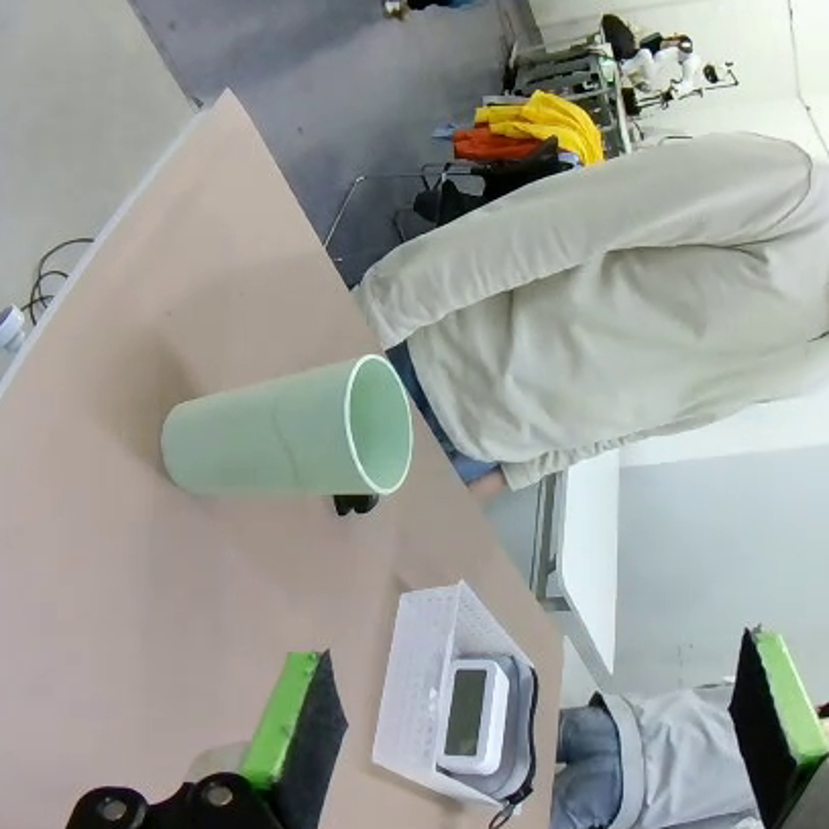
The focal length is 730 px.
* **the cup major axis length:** 17.4 cm.
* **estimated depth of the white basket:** 76.8 cm.
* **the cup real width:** 7.3 cm.
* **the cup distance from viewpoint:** 42.0 cm.
